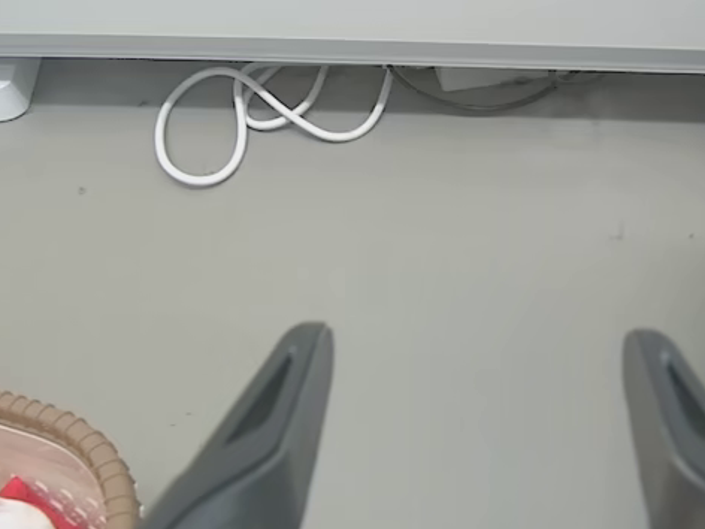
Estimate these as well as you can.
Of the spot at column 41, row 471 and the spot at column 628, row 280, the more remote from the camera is the spot at column 628, row 280.
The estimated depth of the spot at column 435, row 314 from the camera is 0.50 m.
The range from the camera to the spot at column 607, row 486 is 0.39 m.
